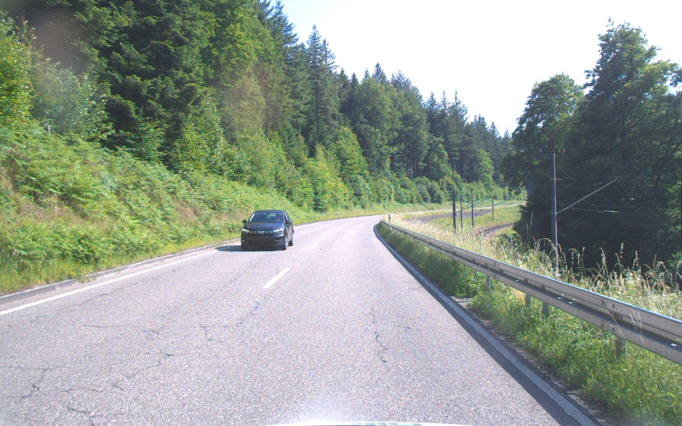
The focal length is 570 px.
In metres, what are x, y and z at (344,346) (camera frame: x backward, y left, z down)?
(-6.63, 0.02, 1.51)

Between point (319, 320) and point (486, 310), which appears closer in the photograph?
point (319, 320)

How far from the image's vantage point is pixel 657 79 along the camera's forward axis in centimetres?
5879

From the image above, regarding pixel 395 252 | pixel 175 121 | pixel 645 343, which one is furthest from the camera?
pixel 175 121

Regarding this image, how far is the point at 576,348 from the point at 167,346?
440 cm

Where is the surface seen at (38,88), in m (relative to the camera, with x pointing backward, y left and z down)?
(-18.10, 9.72, -3.65)

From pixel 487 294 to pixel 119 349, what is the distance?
556cm

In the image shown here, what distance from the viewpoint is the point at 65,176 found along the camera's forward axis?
50.9 feet

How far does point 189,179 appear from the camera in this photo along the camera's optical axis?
30.0 meters

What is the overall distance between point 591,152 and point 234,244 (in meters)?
45.6

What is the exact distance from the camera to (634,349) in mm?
5062

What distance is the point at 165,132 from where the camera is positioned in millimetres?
26066

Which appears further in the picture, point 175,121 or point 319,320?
point 175,121

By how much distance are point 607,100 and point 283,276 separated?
198 feet

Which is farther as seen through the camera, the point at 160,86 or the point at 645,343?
the point at 160,86

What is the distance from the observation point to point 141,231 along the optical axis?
57.1ft

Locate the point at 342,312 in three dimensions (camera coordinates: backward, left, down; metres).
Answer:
(-8.90, 0.07, 1.52)

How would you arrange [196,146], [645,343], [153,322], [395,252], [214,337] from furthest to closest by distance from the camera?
[196,146]
[395,252]
[153,322]
[214,337]
[645,343]

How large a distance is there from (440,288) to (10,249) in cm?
803

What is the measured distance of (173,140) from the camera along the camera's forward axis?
31835 millimetres

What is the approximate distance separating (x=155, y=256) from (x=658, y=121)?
171ft

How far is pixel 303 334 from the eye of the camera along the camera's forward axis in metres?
7.25

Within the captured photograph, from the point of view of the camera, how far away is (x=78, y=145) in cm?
1900
